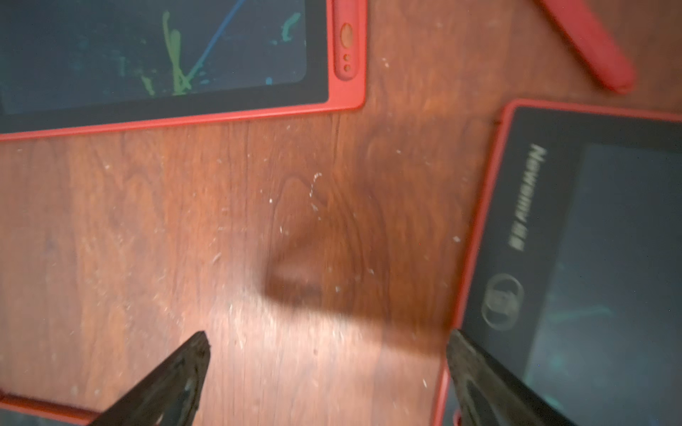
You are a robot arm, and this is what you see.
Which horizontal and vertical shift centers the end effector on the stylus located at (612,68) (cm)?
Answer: right: 9.7 / up: 9.2
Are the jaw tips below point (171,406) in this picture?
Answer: no
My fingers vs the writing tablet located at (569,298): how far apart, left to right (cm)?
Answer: right: 9.2
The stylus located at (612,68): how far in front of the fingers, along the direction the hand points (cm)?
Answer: 3.3
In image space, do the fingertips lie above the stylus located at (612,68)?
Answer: no
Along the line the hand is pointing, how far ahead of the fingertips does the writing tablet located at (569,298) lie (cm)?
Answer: 0.7
